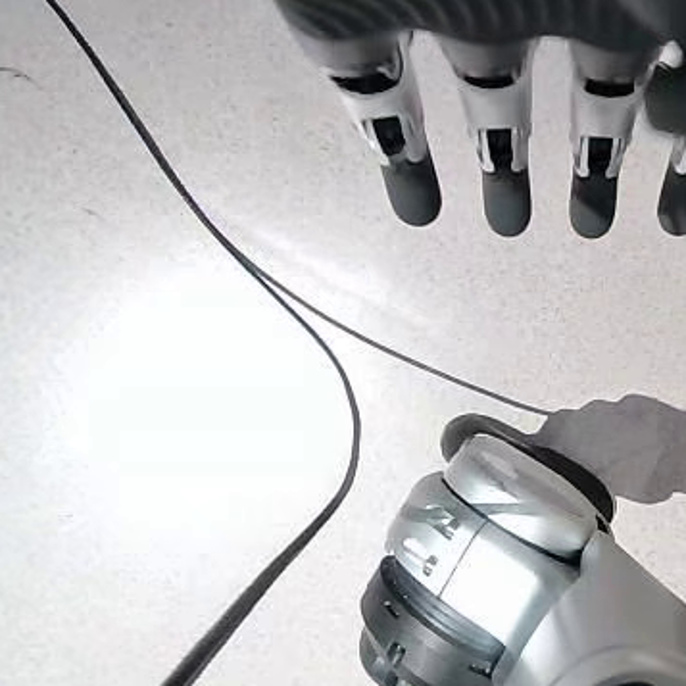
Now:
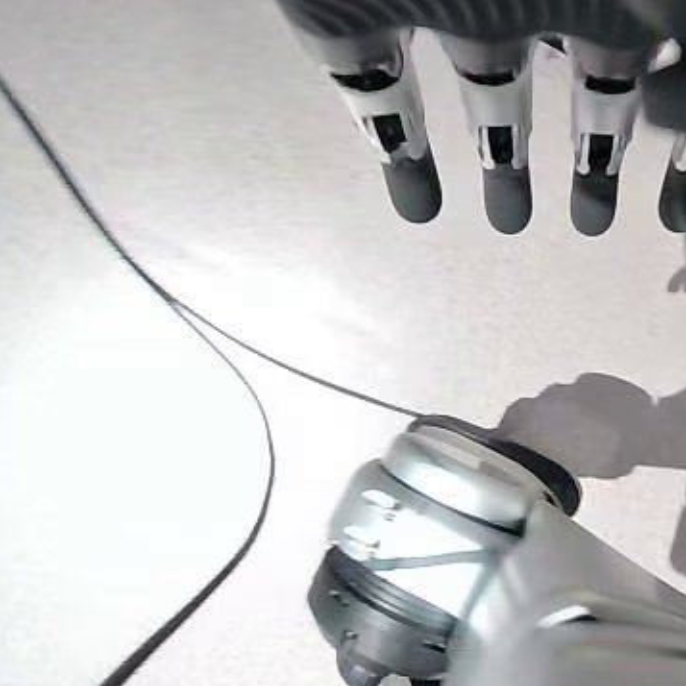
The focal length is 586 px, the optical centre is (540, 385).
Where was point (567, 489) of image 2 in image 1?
[605, 503]
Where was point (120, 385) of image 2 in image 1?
[178, 359]
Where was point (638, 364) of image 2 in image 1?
[683, 382]
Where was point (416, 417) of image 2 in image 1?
[464, 417]
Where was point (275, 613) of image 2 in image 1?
[305, 596]
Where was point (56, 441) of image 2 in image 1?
[113, 407]
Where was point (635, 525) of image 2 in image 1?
[668, 542]
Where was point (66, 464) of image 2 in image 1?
[120, 430]
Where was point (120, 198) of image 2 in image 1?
[194, 179]
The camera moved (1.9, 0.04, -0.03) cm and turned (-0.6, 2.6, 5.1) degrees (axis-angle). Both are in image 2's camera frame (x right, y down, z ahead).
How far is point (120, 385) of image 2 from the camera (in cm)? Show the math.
In image 1: (178, 359)
Lens distortion: too large to triangulate
Estimated depth ≈ 61.1 cm
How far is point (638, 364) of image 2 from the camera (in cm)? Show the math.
In image 1: (683, 382)
Lens distortion: small
Without the rotation = (683, 382) rotated by (0.6, -2.6, -5.1) degrees = (654, 365)
Parallax in x = 654 − 638 = 16 px
Pixels from centre = 654 − 540 = 114 px
Depth = (focal length × move right − pixels from centre × move ahead) ÷ parallax = (586 × 1.9 − 114 × (-0.03)) ÷ 16 = (1113.4 − (-3.42)) ÷ 16 = 1116.82 ÷ 16 = 69.8 cm
